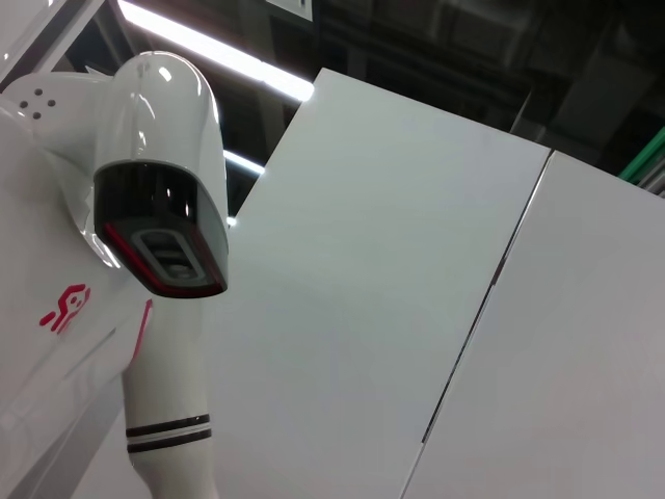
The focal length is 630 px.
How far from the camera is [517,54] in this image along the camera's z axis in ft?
10.057

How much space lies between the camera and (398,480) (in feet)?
2.745

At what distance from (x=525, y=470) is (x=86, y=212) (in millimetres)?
714

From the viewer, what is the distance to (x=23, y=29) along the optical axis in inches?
17.72

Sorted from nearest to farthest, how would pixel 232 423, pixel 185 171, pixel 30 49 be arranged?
pixel 185 171, pixel 30 49, pixel 232 423

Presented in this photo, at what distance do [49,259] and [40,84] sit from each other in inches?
3.91

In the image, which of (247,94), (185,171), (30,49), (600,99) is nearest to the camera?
(185,171)

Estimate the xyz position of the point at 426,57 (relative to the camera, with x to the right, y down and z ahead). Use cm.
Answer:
(46.6, -103.9, 338.3)

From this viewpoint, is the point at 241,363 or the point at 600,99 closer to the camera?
the point at 241,363

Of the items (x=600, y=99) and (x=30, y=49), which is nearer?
(x=30, y=49)

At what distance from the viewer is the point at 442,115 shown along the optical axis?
1.006m

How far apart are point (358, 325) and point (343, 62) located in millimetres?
3110

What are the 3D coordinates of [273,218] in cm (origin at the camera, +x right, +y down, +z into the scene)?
(-10.1, -5.1, 96.4)

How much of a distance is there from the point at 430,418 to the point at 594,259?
13.23 inches

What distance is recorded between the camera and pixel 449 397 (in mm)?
870

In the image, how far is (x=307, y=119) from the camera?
3.348 ft

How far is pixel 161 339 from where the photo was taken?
1.693 ft

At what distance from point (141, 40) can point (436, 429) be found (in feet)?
11.819

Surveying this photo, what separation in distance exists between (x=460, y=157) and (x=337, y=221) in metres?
0.219

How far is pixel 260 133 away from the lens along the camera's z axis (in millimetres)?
4884

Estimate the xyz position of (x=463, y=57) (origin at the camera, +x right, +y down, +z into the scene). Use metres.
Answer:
(0.639, -0.997, 3.250)

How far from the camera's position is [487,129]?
3.258 feet

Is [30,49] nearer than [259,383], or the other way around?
[30,49]
